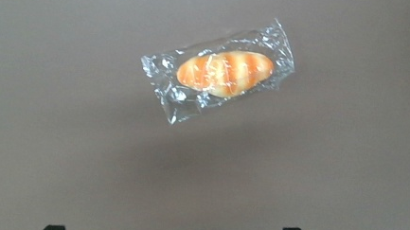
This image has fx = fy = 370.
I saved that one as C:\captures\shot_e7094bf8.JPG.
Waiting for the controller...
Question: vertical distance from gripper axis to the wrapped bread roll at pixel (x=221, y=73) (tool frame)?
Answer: up by 2.8 centimetres

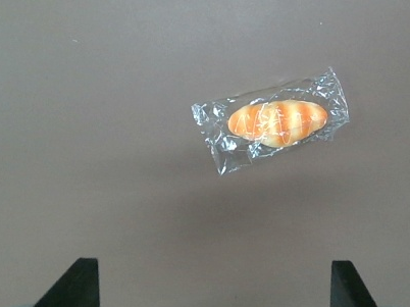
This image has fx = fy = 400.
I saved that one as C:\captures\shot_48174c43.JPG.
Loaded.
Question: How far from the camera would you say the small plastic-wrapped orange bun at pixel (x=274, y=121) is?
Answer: 51.5 centimetres

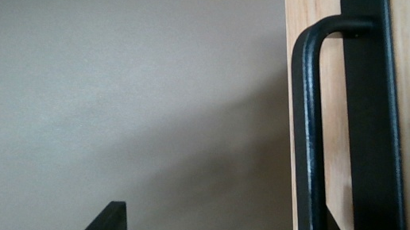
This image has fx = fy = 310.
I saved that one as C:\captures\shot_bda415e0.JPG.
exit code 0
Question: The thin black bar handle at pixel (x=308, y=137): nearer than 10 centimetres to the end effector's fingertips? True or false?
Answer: true

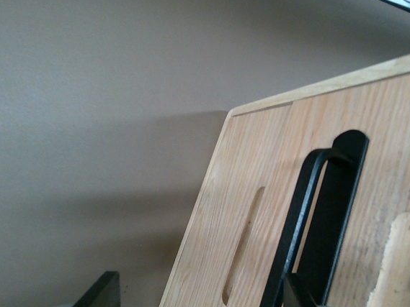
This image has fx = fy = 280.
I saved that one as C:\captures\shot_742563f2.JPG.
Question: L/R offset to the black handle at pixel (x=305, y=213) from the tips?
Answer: right by 6.1 centimetres

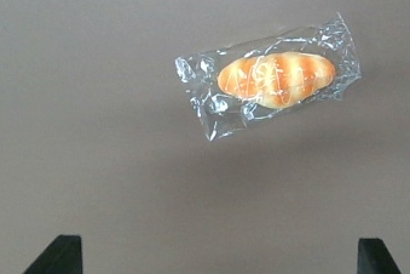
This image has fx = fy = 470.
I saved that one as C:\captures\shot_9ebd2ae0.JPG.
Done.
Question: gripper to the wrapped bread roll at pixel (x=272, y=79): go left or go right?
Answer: right

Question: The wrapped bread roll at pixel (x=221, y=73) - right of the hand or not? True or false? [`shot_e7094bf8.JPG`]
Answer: true

